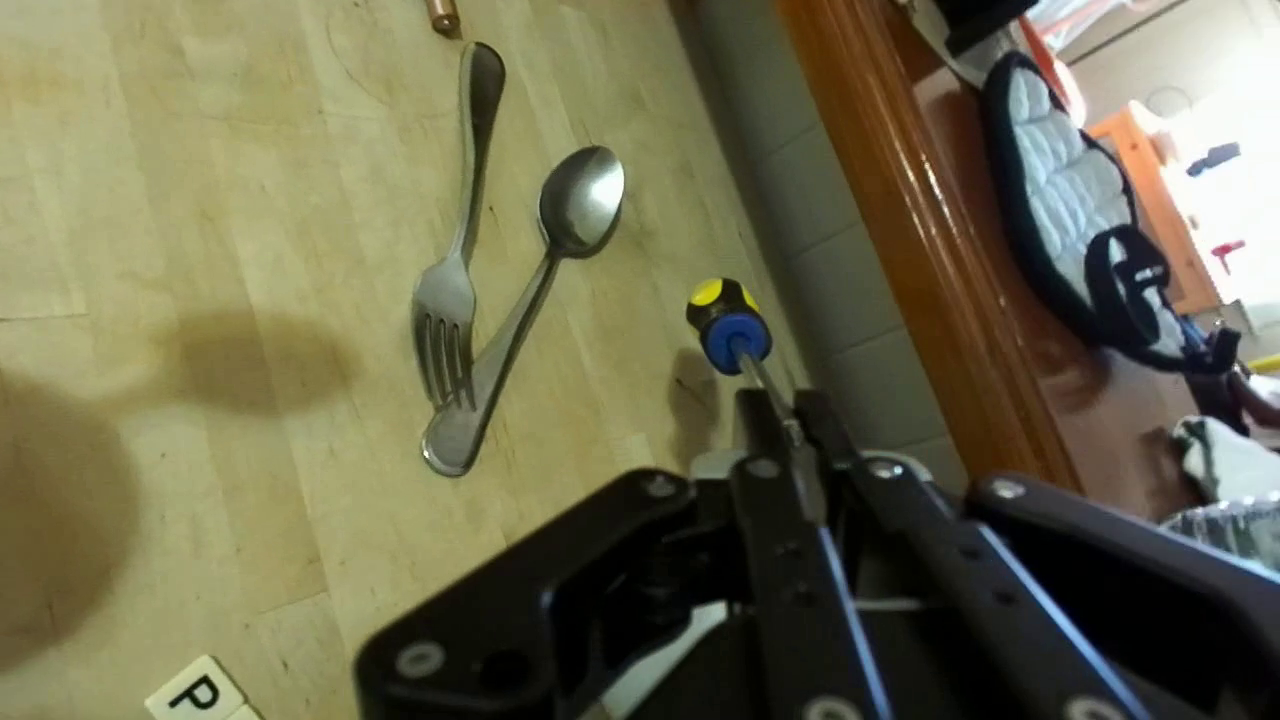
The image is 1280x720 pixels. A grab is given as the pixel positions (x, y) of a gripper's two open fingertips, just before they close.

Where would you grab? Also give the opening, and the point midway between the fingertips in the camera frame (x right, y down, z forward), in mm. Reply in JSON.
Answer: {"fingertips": [[499, 175], [638, 231]], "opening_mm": 87, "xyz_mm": [-37, -81, 378]}

